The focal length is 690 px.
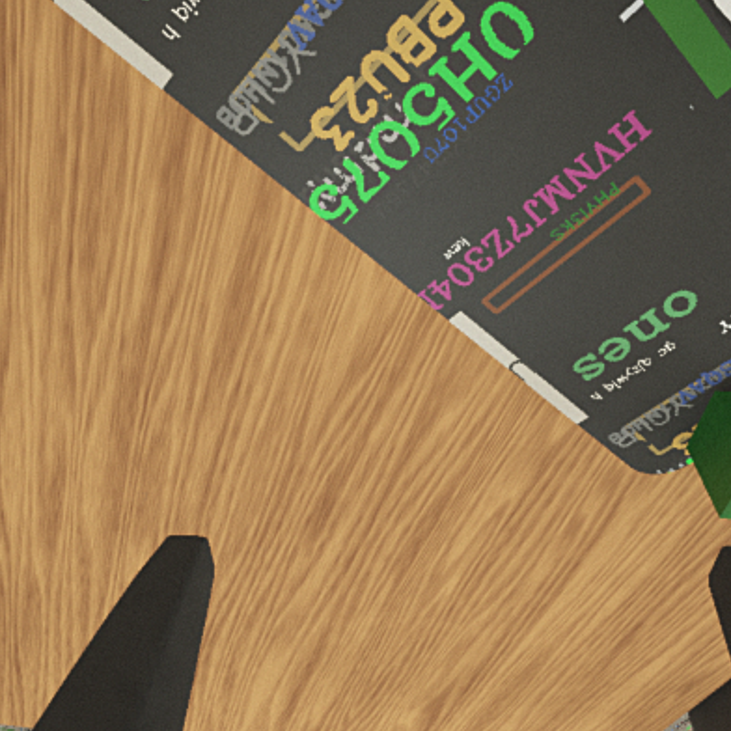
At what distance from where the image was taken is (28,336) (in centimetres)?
22.2

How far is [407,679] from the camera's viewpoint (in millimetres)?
358

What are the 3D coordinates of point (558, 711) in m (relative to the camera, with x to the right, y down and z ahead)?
(0.105, 0.188, 0.379)

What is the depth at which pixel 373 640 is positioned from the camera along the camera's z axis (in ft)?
1.097

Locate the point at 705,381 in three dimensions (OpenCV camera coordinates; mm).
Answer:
(114, 5, 228)

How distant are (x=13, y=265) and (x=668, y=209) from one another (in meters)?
0.188

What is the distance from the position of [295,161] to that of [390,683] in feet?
0.927

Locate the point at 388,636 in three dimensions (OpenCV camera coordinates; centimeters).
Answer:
(1.1, 12.8, 33.2)

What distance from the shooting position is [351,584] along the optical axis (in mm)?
305

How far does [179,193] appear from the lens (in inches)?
7.45

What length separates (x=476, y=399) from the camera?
23.5cm

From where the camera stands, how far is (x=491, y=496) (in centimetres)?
26.7

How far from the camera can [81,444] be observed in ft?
0.827

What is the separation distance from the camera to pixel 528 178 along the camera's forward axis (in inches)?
7.22
